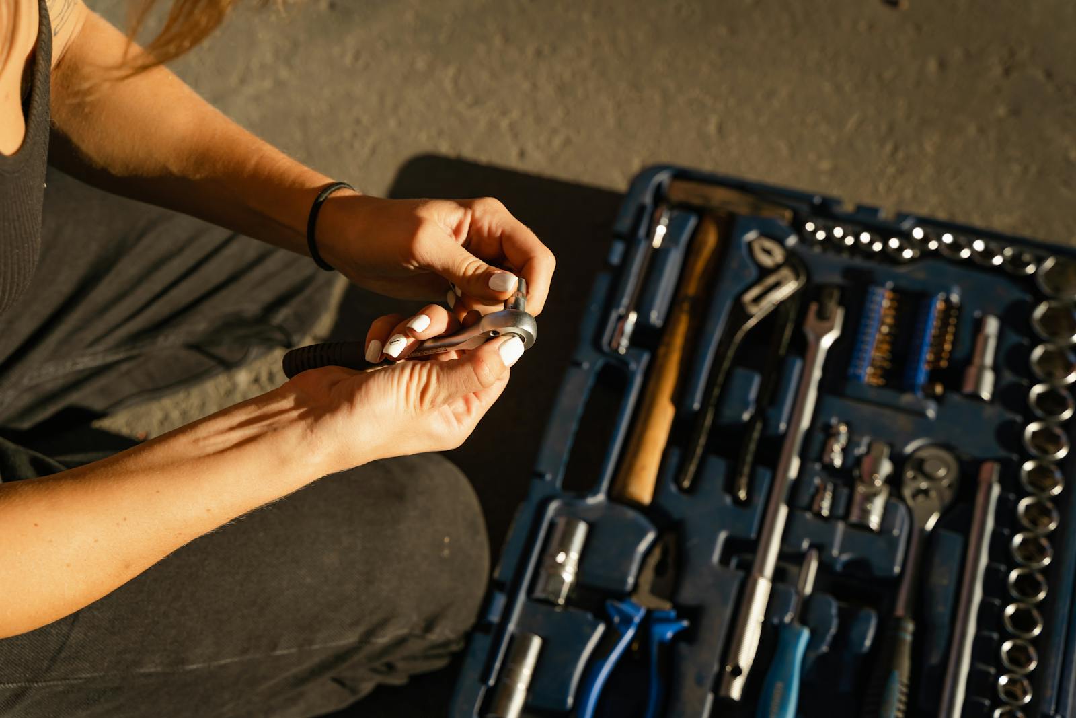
Operator: Which of these is closer to the viewer: the black rubber grip at (325,356) or the wooden hammer handle at (666,375)? Answer in a sentence.
Robot: That would be the black rubber grip.
Operator: Give me a length estimate for the black bracelet. I need it in cm. Round it. Tell me briefly.
Robot: Around 5 cm, longest side.
Operator: distance from the black rubber grip at (325,356) to the wooden hammer handle at (666,375), in cm? Round it. Answer in a sentence.
Robot: My estimate is 31 cm.
